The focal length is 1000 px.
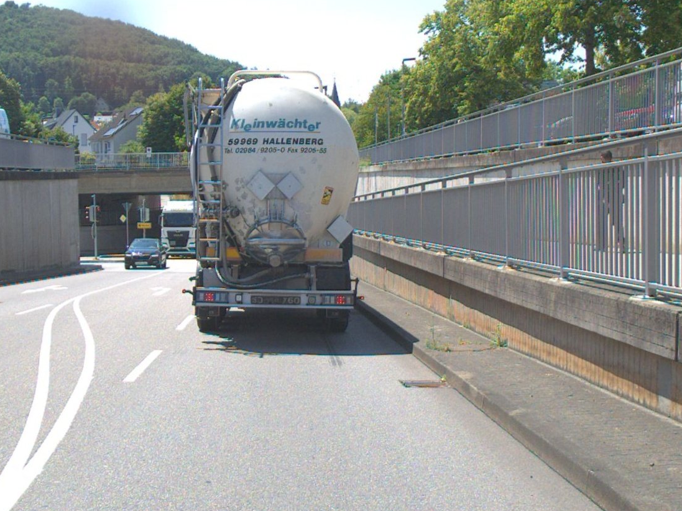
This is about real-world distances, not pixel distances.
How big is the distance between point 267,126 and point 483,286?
3.72 meters

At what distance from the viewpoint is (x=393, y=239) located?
25.3 m

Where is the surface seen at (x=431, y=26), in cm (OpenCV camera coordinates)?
(409, -988, 4546)

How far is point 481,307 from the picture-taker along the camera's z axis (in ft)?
48.8

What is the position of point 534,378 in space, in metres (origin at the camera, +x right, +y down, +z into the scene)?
(1.91, 1.16, 10.08)

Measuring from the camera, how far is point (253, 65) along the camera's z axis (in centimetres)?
1448

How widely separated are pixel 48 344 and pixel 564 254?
7.35 metres

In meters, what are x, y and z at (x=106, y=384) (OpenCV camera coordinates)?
(-2.46, 1.29, 10.44)

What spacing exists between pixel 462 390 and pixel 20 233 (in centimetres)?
3071

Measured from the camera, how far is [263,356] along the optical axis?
13253 mm

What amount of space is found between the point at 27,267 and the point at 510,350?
2993cm

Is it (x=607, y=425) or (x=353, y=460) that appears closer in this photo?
(x=353, y=460)

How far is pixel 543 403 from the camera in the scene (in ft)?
28.4

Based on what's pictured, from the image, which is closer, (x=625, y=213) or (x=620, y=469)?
(x=620, y=469)

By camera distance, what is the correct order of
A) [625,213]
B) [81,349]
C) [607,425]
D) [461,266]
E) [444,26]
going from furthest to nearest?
[444,26] → [461,266] → [81,349] → [625,213] → [607,425]

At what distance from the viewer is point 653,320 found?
802cm

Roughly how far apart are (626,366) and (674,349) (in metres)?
1.36

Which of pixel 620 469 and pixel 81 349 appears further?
pixel 81 349

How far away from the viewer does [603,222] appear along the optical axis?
9676 millimetres

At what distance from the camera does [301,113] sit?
14141 millimetres

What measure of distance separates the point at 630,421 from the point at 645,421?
0.11 meters

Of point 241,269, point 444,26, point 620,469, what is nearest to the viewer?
point 620,469

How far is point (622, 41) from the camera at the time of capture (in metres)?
30.0
